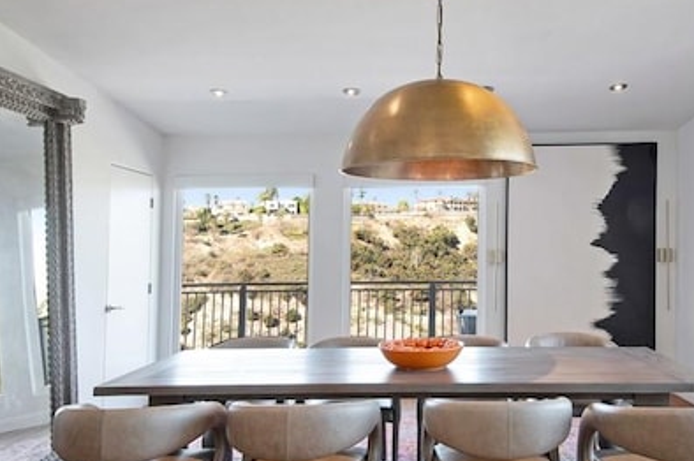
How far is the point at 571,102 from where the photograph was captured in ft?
13.2

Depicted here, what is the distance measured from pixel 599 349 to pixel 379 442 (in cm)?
146

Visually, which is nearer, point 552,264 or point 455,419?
point 455,419

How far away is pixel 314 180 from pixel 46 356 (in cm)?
266

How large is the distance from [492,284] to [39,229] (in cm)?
362

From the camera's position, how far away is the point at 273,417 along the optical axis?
1.77m

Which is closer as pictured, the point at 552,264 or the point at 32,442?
the point at 32,442

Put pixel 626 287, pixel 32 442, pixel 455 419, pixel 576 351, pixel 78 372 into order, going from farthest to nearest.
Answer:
1. pixel 626 287
2. pixel 78 372
3. pixel 32 442
4. pixel 576 351
5. pixel 455 419

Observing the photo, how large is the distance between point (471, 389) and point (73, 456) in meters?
1.44

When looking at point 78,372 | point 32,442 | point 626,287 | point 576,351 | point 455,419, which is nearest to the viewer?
point 455,419

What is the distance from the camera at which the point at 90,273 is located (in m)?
4.01

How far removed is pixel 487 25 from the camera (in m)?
2.81

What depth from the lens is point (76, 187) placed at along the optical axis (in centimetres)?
381

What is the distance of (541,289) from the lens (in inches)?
186

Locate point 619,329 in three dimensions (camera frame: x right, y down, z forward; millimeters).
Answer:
(2664, 972, 4602)

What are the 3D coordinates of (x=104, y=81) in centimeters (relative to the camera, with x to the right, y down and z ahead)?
(-172, -108, 404)

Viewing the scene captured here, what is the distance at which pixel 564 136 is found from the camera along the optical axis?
15.7 feet

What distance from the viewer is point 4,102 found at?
10.2 feet

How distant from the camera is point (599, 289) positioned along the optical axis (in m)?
4.64

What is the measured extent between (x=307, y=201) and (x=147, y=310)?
179 cm

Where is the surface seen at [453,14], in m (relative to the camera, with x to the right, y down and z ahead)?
(0.59, -1.17, 2.72)

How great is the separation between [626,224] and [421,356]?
3377 mm

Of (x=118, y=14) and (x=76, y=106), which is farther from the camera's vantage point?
(x=76, y=106)
